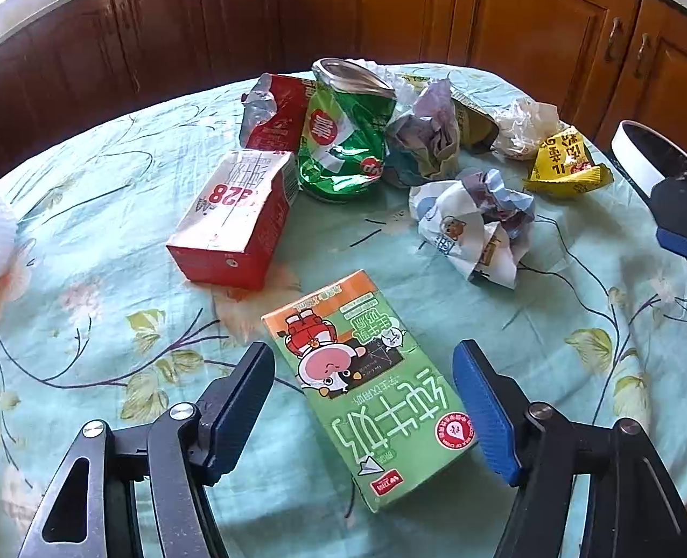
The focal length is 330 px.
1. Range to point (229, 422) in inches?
Roughly 3.1 in.
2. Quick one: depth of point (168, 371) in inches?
Looks like 5.5 in.
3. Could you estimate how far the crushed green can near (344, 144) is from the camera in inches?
Roughly 7.5 in.
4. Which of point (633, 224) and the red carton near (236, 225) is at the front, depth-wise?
The red carton near (236, 225) is closer.
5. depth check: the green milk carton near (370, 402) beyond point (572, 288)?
No.
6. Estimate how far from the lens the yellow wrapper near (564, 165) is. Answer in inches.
It's roughly 7.3 in from the lens.
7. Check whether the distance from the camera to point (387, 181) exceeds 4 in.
Yes.
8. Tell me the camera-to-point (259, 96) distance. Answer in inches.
7.9 in or so.
